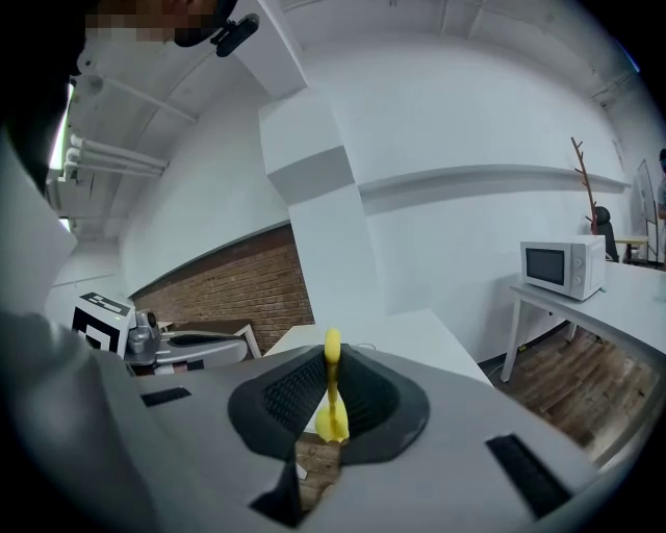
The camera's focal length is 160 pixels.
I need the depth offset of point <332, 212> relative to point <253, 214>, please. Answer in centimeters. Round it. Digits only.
-17
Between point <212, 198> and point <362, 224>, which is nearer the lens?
point <362, 224>
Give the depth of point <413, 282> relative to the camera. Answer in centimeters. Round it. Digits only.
85
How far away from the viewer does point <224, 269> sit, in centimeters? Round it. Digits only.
123
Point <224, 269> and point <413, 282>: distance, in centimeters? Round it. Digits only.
148
